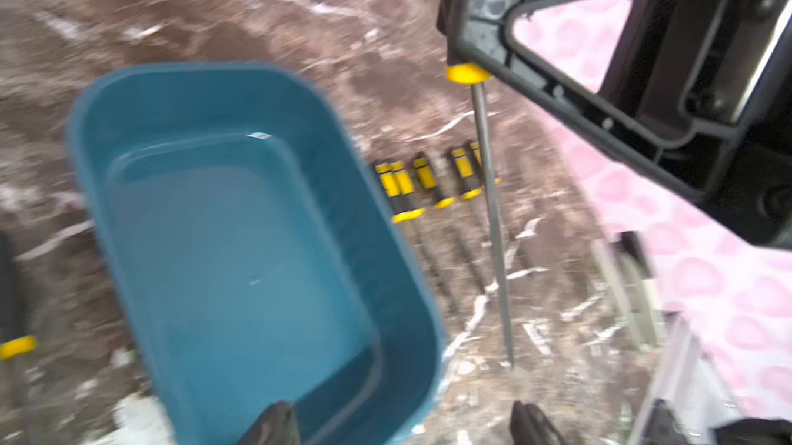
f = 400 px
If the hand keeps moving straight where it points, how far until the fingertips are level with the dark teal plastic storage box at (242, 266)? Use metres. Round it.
0.17 m

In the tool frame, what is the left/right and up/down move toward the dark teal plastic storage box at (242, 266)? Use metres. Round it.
left: 0.11 m; down: 0.08 m

